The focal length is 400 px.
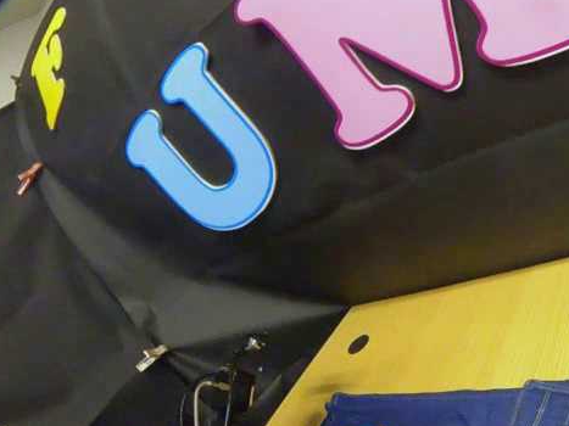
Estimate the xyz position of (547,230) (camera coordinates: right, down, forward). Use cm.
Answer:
(30.9, 1.8, 38.5)

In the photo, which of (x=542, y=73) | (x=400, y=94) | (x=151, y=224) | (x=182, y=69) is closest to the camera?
(x=542, y=73)

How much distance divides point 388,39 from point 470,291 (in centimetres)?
42.0

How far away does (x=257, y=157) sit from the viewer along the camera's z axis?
0.552 meters

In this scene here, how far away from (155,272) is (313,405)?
0.493 metres

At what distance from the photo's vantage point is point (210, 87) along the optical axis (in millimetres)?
536

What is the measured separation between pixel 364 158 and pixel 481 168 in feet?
0.474

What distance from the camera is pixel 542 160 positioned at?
339 mm

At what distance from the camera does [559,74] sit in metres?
0.279

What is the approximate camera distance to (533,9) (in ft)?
0.857

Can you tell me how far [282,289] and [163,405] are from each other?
1.727 ft

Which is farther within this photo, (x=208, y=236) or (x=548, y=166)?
(x=208, y=236)

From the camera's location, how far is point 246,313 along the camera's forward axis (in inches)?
32.56

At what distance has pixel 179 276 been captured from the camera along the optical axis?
0.857 m

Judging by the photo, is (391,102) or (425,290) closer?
(391,102)

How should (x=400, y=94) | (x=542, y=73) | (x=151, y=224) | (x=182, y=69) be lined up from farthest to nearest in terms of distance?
1. (x=151, y=224)
2. (x=182, y=69)
3. (x=400, y=94)
4. (x=542, y=73)

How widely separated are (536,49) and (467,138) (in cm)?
13.5

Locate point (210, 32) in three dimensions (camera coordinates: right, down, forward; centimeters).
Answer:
(-13.7, -27.7, 49.3)

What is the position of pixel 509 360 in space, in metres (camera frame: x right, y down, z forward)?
(0.244, 0.193, 0.356)

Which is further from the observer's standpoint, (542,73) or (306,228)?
(306,228)

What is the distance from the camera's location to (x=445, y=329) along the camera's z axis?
1.652 feet

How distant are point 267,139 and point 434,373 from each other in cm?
42.0

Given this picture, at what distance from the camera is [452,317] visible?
51.1 cm
